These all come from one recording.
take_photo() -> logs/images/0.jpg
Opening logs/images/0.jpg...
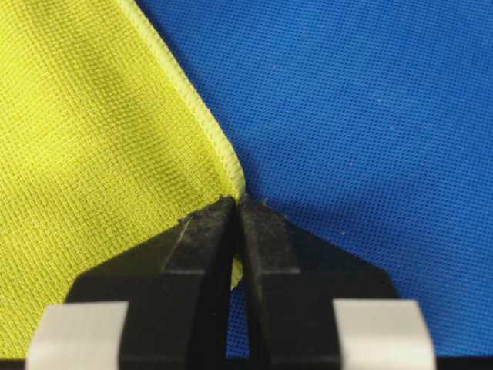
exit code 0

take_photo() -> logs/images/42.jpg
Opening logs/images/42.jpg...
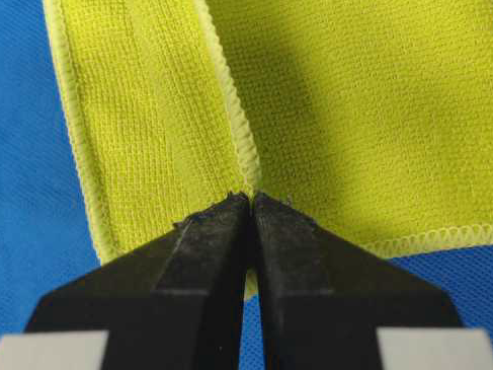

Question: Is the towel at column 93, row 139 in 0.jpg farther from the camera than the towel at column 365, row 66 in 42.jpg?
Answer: no

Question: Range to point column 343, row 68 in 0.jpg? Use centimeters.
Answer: around 18cm

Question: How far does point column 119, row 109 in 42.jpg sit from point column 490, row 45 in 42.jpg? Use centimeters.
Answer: around 11cm

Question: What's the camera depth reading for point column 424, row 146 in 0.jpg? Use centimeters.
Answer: around 17cm

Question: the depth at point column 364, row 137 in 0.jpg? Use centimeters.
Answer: around 17cm

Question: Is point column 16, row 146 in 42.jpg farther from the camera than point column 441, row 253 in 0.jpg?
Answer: yes

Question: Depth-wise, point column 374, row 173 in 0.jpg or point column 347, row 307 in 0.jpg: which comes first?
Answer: point column 347, row 307 in 0.jpg

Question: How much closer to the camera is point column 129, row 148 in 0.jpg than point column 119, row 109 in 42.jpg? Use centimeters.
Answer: 3cm

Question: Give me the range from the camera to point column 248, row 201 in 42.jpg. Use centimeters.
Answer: around 15cm

